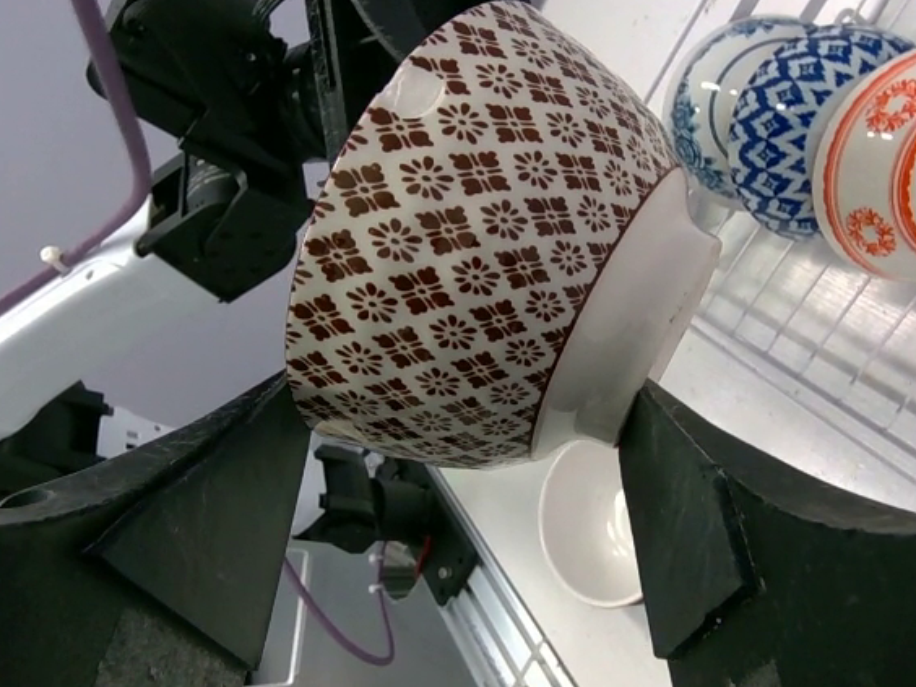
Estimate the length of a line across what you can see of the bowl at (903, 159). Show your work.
Real size ≈ 10.2 cm
Opposite edges: (903, 57), (903, 280)
Apparent size = 280 − 57 = 223 px
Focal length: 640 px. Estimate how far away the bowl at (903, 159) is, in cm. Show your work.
Distance = focal length × real size / apparent size = 640 × 10.2 / 223 = 29.3 cm
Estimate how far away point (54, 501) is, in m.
0.073
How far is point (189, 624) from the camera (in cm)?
8.8
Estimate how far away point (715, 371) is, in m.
0.464
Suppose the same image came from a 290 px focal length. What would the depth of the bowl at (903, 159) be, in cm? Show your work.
Distance = focal length × real size / apparent size = 290 × 10.2 / 223 = 13.3 cm
